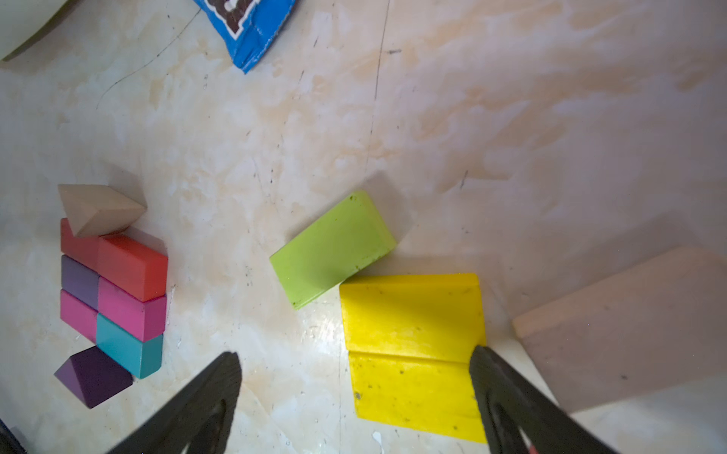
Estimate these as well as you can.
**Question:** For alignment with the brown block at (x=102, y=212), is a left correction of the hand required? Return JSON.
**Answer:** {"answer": true}

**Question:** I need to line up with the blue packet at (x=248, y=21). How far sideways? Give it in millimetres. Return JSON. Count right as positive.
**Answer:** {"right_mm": -56}

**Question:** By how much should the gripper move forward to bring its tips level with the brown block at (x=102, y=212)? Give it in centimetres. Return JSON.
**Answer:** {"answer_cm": 9.3}

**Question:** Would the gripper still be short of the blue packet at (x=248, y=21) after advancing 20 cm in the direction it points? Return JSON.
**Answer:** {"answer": false}

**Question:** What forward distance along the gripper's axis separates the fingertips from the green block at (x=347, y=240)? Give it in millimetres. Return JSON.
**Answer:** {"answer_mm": 40}

